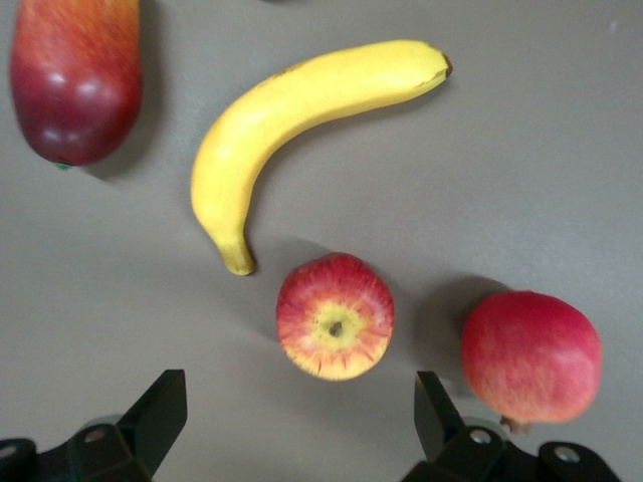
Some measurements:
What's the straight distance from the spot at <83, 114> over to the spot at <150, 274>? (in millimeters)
109

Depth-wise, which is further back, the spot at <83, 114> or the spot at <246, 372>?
spot at <246, 372>

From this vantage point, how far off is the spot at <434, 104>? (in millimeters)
262

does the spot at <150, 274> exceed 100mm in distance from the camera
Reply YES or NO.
YES

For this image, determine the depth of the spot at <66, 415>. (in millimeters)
277

